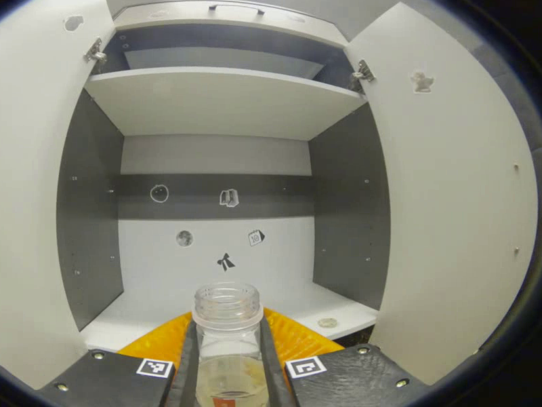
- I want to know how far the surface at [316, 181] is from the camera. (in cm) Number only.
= 58.1
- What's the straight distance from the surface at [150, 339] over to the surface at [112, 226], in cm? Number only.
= 39.9
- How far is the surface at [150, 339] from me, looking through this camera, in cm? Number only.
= 8.8
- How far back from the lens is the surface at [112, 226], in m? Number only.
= 0.375
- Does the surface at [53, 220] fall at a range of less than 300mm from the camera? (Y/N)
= Y
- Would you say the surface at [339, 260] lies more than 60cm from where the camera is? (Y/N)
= N
